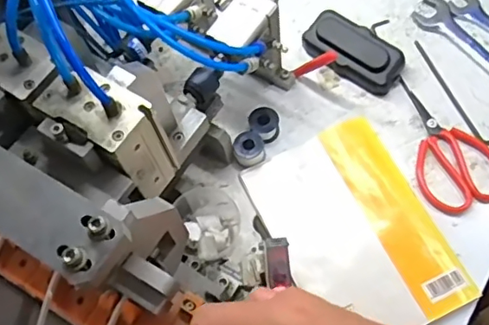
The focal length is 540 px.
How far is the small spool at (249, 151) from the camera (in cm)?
53.3
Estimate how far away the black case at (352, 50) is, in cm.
56.5
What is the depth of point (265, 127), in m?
0.53
